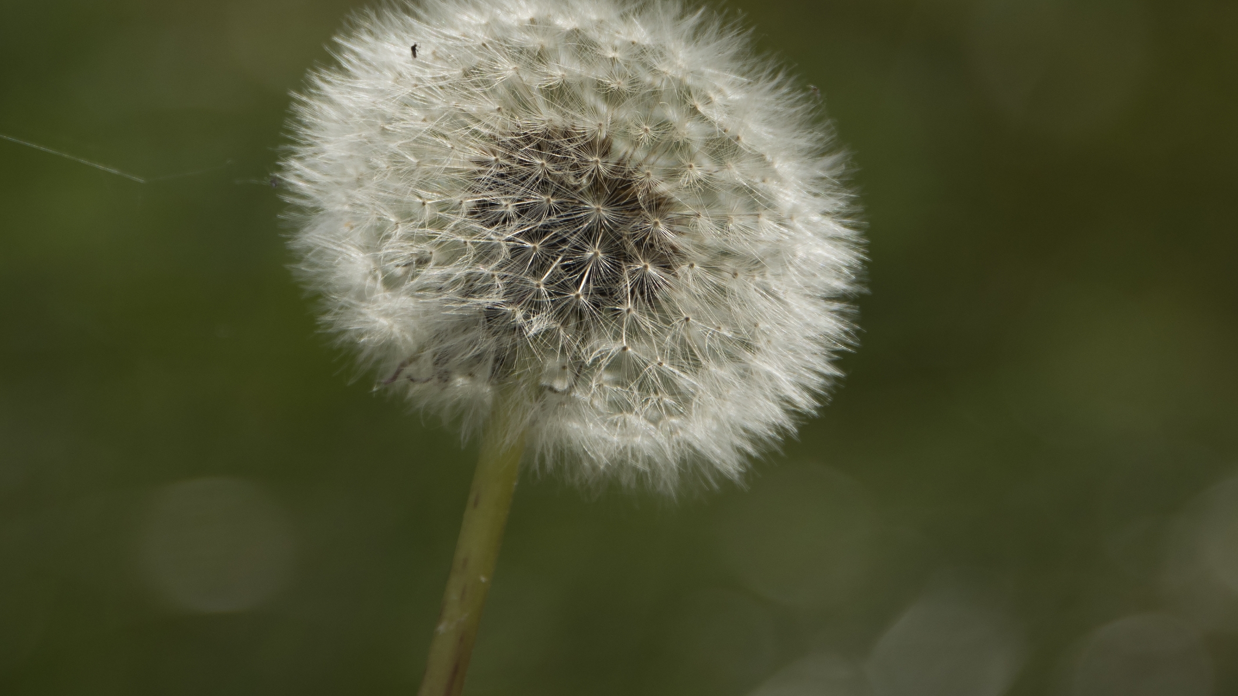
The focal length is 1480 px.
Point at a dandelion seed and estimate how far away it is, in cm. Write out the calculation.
Pixel: (574, 217)
Endpoints: (318, 73), (834, 371)
Size in pixels = √((834 − 318)² + (371 − 73)²) = 596 px
Real size ≈ 4.4 cm
Distance = focal length × real size / size in pixels = 1480 × 4.4 / 596 = 10.9 cm
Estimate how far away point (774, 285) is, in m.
0.112
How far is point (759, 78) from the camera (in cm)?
11.7
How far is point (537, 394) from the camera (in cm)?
10.3
